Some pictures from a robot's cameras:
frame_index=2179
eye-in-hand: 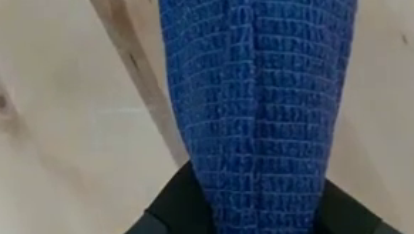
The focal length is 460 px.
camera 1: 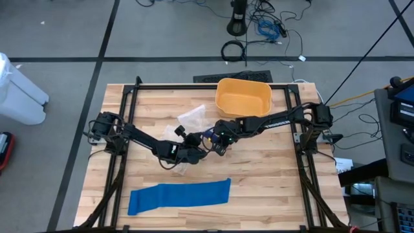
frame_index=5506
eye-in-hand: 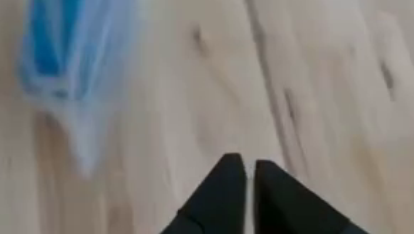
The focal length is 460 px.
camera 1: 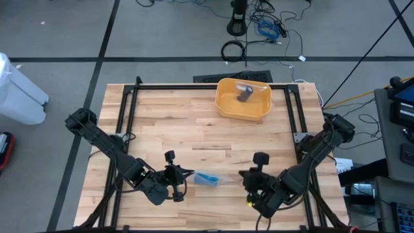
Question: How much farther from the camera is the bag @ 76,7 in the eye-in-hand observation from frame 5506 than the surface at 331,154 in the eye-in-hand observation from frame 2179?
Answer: 3.2 inches

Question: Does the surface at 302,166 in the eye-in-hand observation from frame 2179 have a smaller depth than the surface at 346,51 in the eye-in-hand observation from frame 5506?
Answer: Yes

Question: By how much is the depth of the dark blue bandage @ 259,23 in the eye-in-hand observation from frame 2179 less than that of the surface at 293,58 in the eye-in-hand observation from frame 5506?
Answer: 12.4 inches

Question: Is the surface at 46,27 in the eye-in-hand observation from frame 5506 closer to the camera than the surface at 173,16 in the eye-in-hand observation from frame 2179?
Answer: No

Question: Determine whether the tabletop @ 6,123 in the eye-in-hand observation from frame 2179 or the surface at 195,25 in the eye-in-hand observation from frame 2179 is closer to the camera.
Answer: The surface at 195,25 in the eye-in-hand observation from frame 2179

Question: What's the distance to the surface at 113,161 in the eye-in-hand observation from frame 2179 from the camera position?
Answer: 6.5 inches

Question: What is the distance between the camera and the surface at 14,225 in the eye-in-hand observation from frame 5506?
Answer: 10.1 inches

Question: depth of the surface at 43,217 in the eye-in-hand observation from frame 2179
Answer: 6.7 inches

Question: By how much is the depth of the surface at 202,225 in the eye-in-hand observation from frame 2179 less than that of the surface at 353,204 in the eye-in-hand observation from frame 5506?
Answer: 11.1 inches

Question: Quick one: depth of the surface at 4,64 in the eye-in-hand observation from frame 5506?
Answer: 11.2 inches

